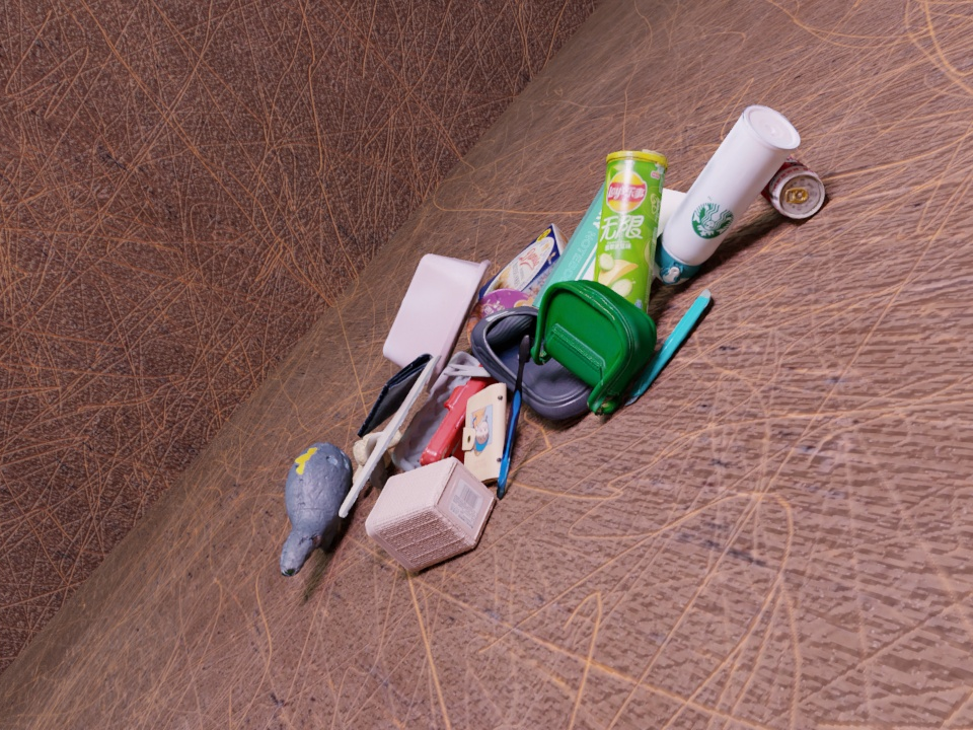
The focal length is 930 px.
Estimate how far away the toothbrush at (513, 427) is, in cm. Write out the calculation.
Opposite edges: (527, 335), (500, 497)
Actual size parallel to the image plane ≈ 18.7 cm
Apparent size = √((527 - 500)² + (497 - 335)²) = 164 px
Distance from the camera = focal length · actual size / apparent size = 930 · 18.7 / 164 = 106.0 cm
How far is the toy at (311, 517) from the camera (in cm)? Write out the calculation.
Opposite edges: (325, 442), (291, 575)
Actual size parallel to the image plane ≈ 20.5 cm
Apparent size = √((325 - 291)² + (575 - 442)²) = 137 px
Distance from the camera = focal length · actual size / apparent size = 930 · 20.5 / 137 = 139.2 cm
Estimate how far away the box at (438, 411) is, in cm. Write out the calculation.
Opposite edges: (476, 358), (394, 465)
Actual size parallel to the image plane ≈ 18.0 cm
Apparent size = √((476 - 394)² + (465 - 358)²) = 135 px
Distance from the camera = focal length · actual size / apparent size = 930 · 18.0 / 135 = 124.0 cm
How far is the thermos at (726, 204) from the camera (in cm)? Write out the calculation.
Opposite edges: (785, 118), (658, 277)
Actual size parallel to the image plane ≈ 22.6 cm
Apparent size = √((785 - 658)² + (277 - 118)²) = 203 px
Distance from the camera = focal length · actual size / apparent size = 930 · 22.6 / 203 = 103.5 cm
